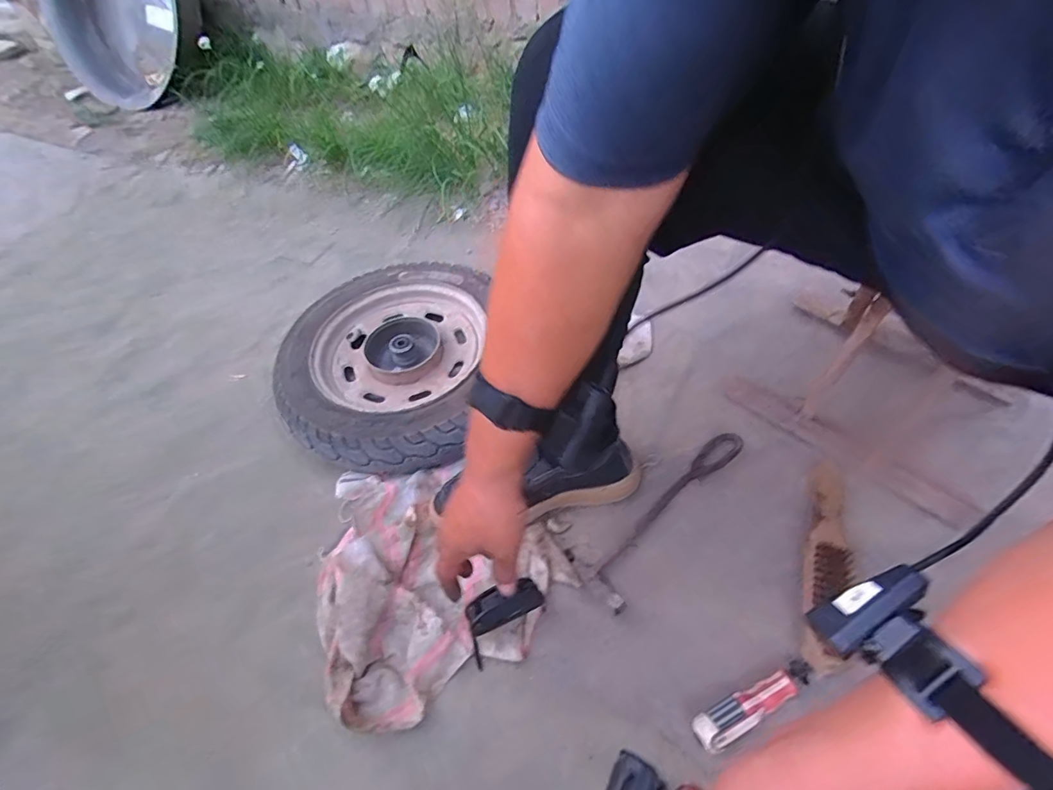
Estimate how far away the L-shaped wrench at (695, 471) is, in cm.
62.4
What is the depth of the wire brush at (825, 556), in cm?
57.8
